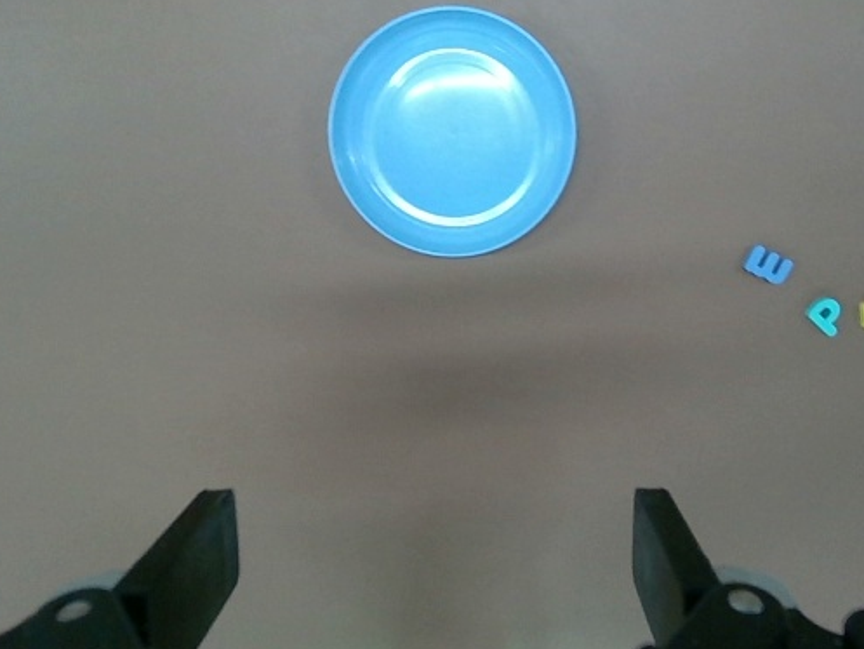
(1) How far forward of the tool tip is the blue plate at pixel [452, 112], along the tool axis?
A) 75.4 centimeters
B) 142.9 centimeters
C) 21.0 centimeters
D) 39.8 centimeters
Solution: D) 39.8 centimeters
